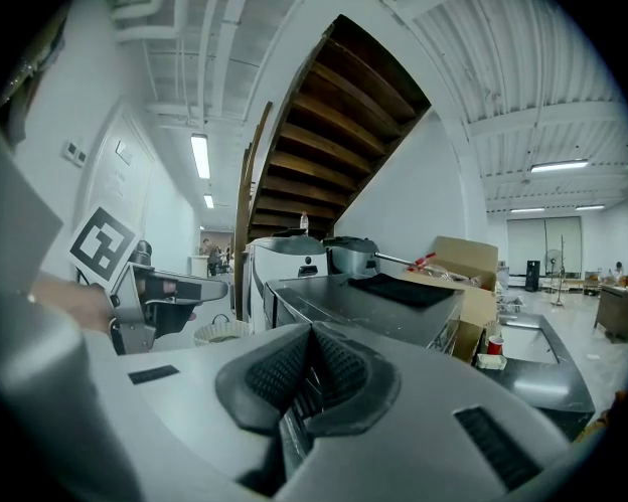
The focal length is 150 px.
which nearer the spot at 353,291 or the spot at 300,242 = spot at 353,291
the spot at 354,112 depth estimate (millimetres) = 1059
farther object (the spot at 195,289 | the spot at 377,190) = spot at 377,190
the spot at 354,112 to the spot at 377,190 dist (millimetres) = 911
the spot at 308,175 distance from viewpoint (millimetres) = 1499
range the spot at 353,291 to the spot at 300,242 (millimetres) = 579
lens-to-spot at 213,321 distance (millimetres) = 1022
